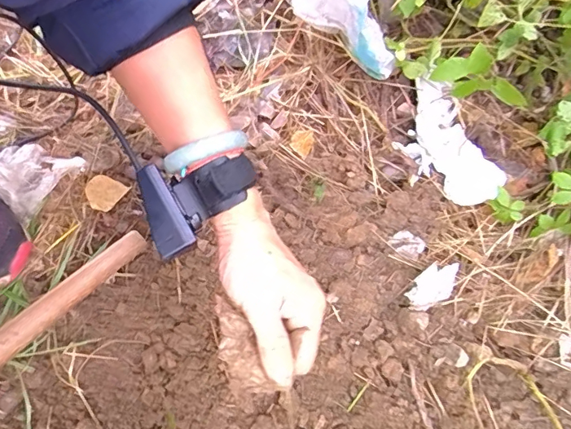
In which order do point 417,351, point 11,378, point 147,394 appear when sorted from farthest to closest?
point 417,351, point 147,394, point 11,378

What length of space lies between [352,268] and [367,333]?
73 millimetres

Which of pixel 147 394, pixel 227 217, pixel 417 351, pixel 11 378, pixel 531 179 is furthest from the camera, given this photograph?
pixel 531 179

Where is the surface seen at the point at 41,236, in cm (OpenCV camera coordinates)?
(-24.4, 2.2, 45.1)

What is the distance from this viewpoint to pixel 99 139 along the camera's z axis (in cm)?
49.5

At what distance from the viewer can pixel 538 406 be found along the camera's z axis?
493 mm

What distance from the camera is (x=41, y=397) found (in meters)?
0.429

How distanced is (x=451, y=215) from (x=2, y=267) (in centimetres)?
49.3

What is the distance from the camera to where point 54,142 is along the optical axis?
0.485 m

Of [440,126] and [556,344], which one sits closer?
[556,344]

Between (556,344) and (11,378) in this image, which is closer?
(11,378)

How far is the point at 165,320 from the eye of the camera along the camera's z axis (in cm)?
48.0

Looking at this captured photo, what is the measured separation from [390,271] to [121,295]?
0.300m

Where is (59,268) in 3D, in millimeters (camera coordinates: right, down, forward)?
(-220, 53, 439)

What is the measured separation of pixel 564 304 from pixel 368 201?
0.251 metres

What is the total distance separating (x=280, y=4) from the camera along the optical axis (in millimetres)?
649

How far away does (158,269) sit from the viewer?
1.598ft

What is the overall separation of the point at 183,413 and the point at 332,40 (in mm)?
479

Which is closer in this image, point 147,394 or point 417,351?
point 147,394

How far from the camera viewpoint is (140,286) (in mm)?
480

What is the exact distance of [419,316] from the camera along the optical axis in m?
0.508

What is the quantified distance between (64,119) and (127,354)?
28.9 cm

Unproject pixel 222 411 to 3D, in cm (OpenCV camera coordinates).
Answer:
(-6.3, 19.6, 45.7)
